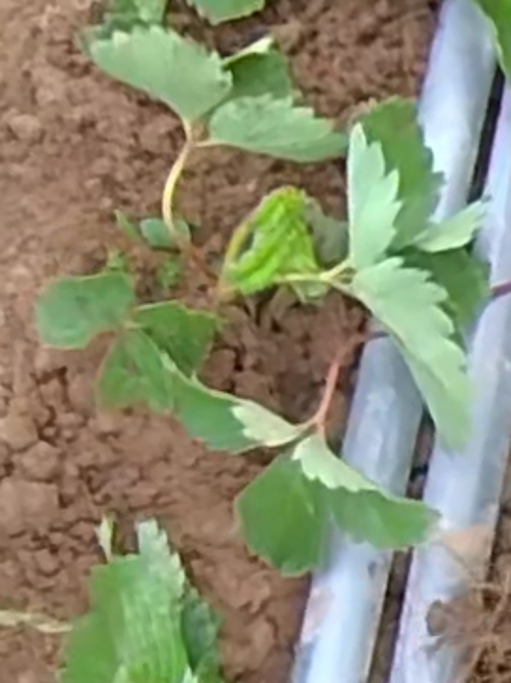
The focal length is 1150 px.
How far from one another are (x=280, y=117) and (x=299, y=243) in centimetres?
5.4

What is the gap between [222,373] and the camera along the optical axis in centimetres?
36.9

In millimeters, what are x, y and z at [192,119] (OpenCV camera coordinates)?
(-19, -65, 350)

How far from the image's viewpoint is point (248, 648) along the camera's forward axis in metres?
0.337

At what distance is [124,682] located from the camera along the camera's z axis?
28.0cm

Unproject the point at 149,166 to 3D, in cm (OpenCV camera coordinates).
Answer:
(-3.7, -5.9, 40.5)

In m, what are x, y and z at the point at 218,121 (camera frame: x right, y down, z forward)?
(-0.011, -0.064, 0.349)

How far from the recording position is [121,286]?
13.19 inches

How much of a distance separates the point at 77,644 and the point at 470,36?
9.01 inches

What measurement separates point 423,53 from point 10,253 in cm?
15.6

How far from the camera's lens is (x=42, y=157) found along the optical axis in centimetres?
41.5

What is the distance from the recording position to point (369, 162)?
1.012ft

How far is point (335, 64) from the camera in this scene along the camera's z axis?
39.9 centimetres

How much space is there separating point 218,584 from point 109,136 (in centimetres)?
15.9

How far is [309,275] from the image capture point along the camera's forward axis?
1.034 ft

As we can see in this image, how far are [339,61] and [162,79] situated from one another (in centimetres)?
8.9

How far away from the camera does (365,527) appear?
1.019 ft
